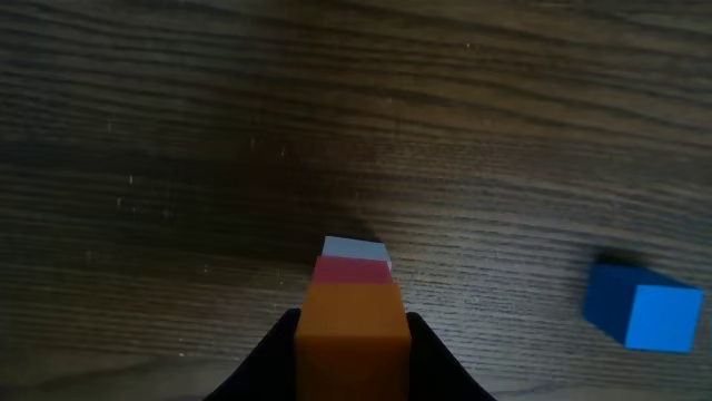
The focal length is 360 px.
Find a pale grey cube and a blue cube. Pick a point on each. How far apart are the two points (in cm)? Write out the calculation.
Pale grey cube: pixel (356, 247), depth ≈ 14.6 cm
Blue cube: pixel (644, 314), depth ≈ 13.6 cm
Gap in the image plane ≈ 11.2 cm
Depth gap = 14.6 - 13.6 = 1.0 cm
Distance = √(gap in the image plane² + depth gap²) = √(11.2² + 1.0²) = 11.2 cm
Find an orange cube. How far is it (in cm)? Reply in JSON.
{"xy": [347, 323], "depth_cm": 8.0}
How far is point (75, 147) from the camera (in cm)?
15.1
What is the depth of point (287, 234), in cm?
15.7
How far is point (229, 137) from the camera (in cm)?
15.1
